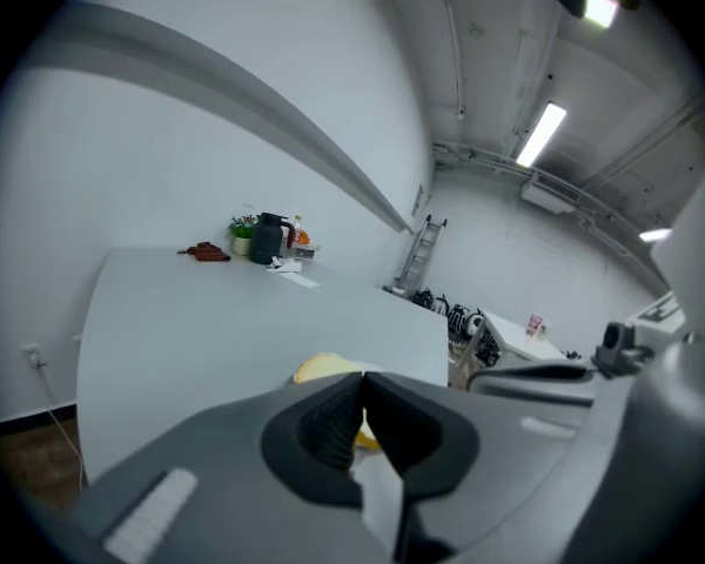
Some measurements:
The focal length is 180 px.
[request] Give me the depth of point column 428, row 195.
[reply] About 3.21 m
[request] What is the distance between point column 464, row 226 and point column 491, row 266, measured point to point?
[reply] About 0.92 m
[request] Which is the far one, point column 425, row 167 or point column 464, row 226?
[reply] Point column 464, row 226
[request] Work out how far point column 438, row 139 is from point column 428, row 195.
[reply] About 1.12 m
[request] Now determine: point column 223, row 248 or point column 438, row 139, which is farther from the camera?
[reply] Point column 438, row 139
[request] Length of the straight line joining point column 425, row 167 and point column 410, row 160?
[reply] About 0.88 m
[request] From the camera's point of view, which is nearer: point column 410, row 160 or point column 491, row 266?
[reply] Point column 410, row 160
